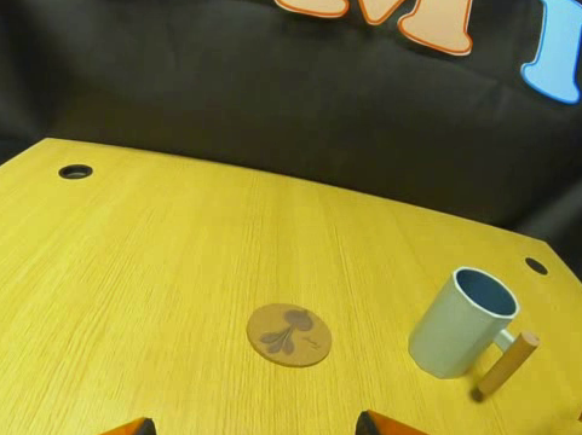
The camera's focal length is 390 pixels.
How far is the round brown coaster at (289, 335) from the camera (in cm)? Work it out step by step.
Real size ≈ 8.0 cm
Opposite edges: (248, 321), (329, 348)
Apparent size = √((329 − 248)² + (348 − 321)²) = 85 px
Depth = focal length × real size ÷ apparent size = 390 × 8.0 ÷ 85 = 36.7 cm
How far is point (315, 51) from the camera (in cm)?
51.8
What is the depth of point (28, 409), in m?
0.22
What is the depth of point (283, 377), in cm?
30.7
